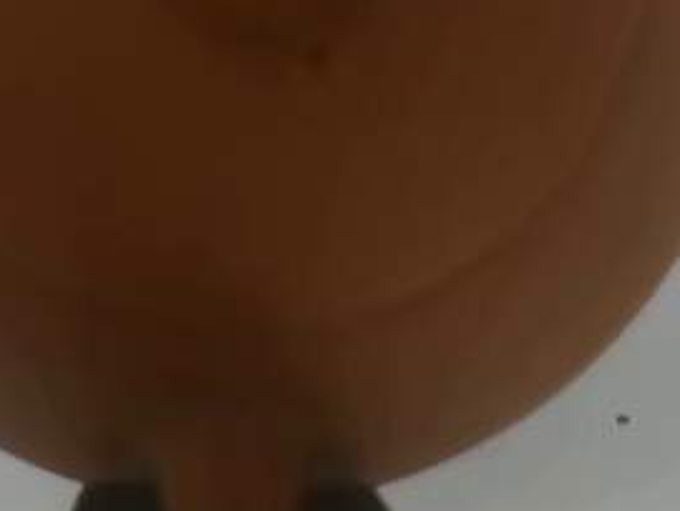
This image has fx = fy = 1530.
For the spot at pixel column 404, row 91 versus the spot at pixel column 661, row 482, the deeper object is the spot at pixel column 661, row 482.
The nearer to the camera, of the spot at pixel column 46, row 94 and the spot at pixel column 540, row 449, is the spot at pixel column 46, row 94.
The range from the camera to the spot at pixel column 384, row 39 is 13 centimetres.
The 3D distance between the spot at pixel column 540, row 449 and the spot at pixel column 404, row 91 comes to 18 centimetres.
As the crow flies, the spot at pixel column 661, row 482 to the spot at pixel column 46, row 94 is 21 centimetres.
